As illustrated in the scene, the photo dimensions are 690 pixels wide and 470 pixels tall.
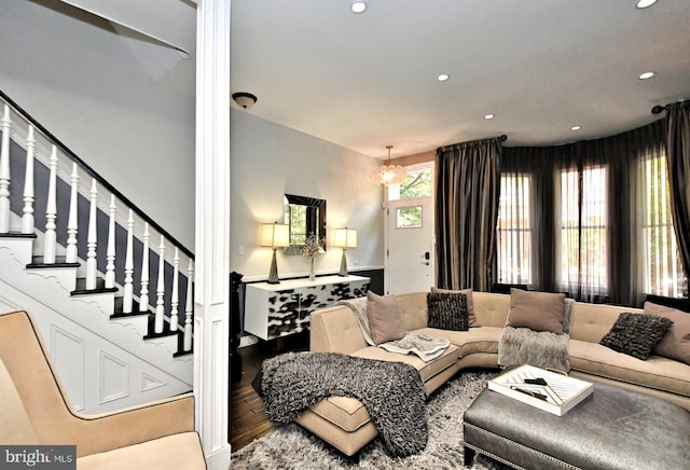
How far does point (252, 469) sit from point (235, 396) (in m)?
0.96

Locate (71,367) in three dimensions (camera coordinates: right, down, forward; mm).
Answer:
(-1800, 870, 2107)

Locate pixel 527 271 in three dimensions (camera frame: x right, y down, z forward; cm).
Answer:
(269, 53, 471)

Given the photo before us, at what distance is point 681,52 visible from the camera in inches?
96.0

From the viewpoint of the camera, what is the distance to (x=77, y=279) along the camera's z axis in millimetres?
2350

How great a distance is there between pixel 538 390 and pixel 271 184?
3334 mm

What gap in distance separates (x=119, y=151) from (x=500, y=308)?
13.1ft

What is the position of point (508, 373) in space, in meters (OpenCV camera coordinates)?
(1.08, 0.92, 2.12)

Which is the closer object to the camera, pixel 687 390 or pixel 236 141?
pixel 687 390

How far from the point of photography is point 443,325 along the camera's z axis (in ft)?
10.5

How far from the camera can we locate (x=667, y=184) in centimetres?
347

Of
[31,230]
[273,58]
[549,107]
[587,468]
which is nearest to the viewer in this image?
[587,468]

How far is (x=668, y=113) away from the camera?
329cm

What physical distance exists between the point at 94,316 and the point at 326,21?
254cm

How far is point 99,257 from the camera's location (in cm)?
273

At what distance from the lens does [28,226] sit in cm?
200

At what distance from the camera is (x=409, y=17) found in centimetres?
209

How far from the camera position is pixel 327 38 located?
2305 mm

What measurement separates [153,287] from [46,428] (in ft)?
6.60

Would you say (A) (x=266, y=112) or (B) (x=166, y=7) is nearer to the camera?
(B) (x=166, y=7)

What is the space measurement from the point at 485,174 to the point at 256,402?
405 centimetres

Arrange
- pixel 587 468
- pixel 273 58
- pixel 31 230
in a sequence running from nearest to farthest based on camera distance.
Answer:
pixel 587 468, pixel 31 230, pixel 273 58

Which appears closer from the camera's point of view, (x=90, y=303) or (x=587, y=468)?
(x=587, y=468)
